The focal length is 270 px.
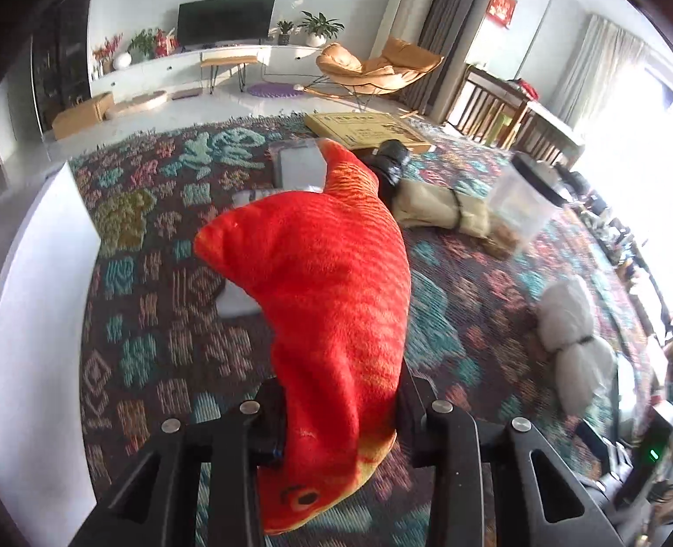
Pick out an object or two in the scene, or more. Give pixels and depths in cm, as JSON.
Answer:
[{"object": "box", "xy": [366, 129], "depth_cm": 37.9}, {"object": "fish toy", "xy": [332, 293], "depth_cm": 9.4}]

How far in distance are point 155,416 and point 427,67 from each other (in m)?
2.291

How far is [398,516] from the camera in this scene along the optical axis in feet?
0.398

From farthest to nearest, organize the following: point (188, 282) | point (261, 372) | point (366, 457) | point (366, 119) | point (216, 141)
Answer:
point (366, 119) > point (216, 141) > point (188, 282) > point (261, 372) > point (366, 457)

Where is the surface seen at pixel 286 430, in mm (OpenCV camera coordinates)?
(-16, 50, 74)

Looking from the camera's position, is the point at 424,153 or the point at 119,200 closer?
the point at 119,200

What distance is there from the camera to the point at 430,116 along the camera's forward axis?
7.062 feet

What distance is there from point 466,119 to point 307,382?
2.555m

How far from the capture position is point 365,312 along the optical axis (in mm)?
94

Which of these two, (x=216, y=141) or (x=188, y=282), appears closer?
(x=188, y=282)

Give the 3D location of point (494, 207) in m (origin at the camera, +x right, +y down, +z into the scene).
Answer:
(0.185, -0.080, 0.272)

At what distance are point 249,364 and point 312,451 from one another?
4.33 inches

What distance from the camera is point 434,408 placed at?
0.074 metres

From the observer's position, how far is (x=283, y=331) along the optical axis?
0.306ft

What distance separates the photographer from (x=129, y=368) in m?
0.142

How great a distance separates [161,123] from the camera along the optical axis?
138.2 cm

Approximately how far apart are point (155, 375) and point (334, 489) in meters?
0.147

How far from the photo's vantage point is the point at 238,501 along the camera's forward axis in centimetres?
4.0
